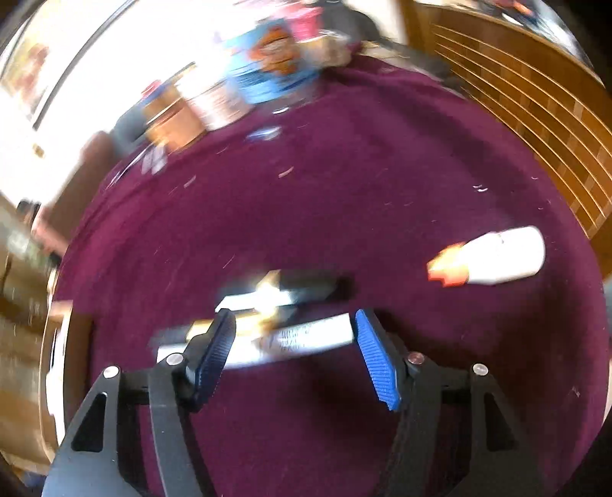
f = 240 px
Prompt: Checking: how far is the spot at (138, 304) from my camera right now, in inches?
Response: Roughly 8.4 inches.

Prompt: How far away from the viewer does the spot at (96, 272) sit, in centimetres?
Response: Approximately 30.3 centimetres.

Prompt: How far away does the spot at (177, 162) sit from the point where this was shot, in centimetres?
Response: 34.1 centimetres.

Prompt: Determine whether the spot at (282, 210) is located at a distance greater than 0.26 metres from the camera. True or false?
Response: false

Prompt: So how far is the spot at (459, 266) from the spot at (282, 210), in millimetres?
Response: Around 140 millimetres.

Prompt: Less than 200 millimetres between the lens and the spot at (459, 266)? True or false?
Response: true

